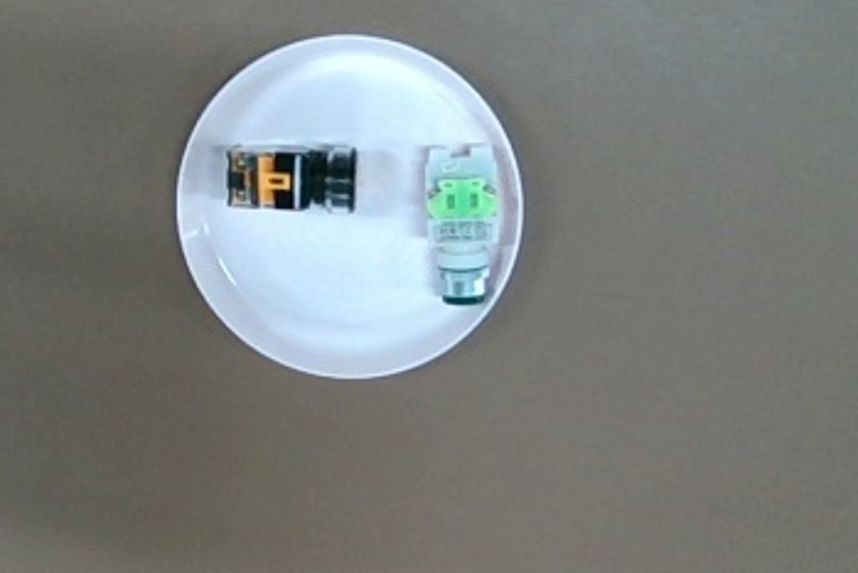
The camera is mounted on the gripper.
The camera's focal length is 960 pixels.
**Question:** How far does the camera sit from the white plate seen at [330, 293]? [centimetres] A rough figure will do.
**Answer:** 53 centimetres

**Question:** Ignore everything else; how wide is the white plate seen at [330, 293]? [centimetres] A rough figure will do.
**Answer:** 18 centimetres

